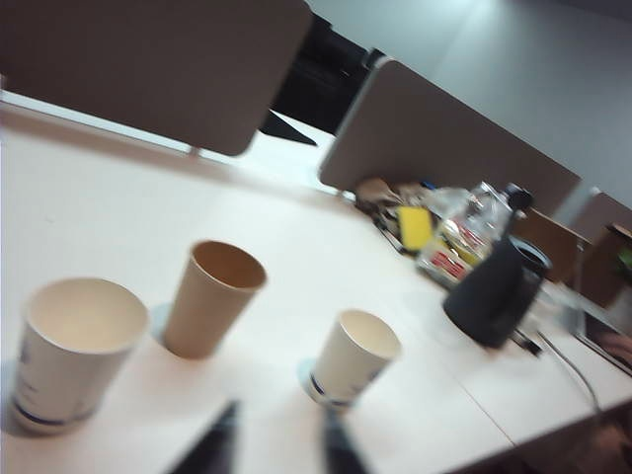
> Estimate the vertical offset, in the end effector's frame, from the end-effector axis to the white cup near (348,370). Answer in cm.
Shift 23.2 centimetres down.
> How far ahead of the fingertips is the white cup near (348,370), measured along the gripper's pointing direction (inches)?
About 9.5 inches, forward only.
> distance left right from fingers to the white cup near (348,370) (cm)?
Looks like 2.9 centimetres to the right.
